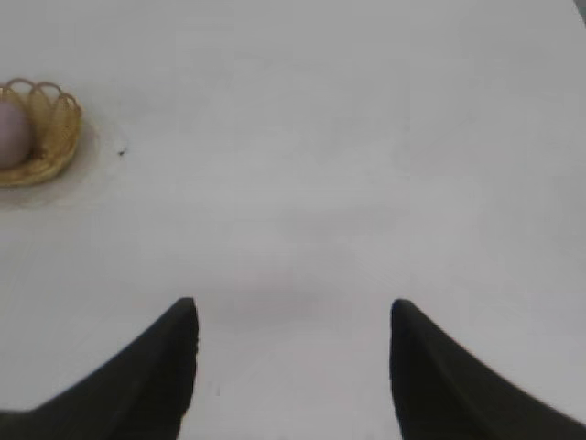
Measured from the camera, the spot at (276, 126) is 40 cm away.
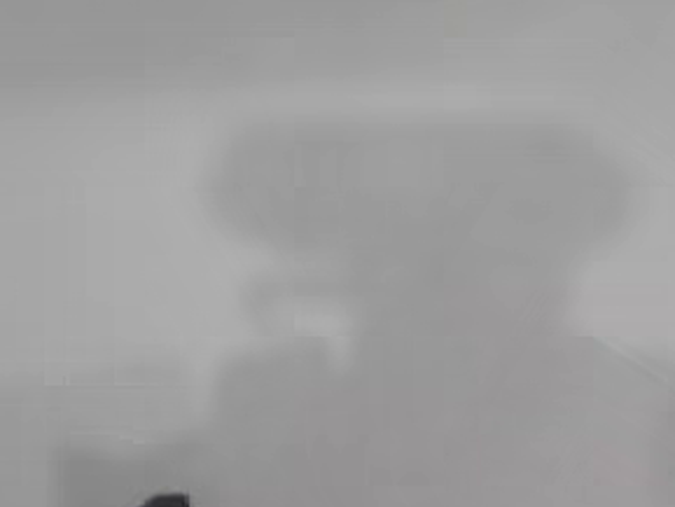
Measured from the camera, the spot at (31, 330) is 23 cm away.
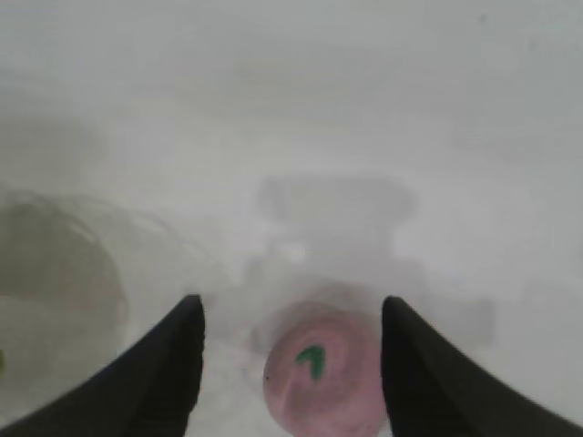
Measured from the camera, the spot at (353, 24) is 25 cm away.
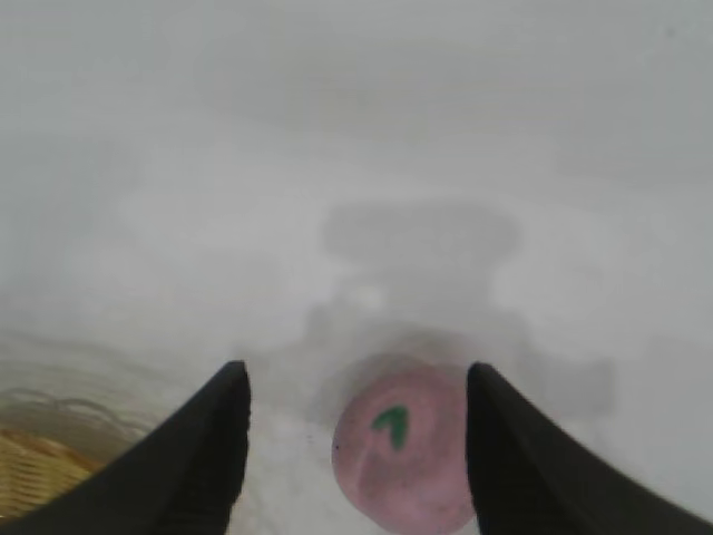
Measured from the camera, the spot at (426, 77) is 25 cm away.
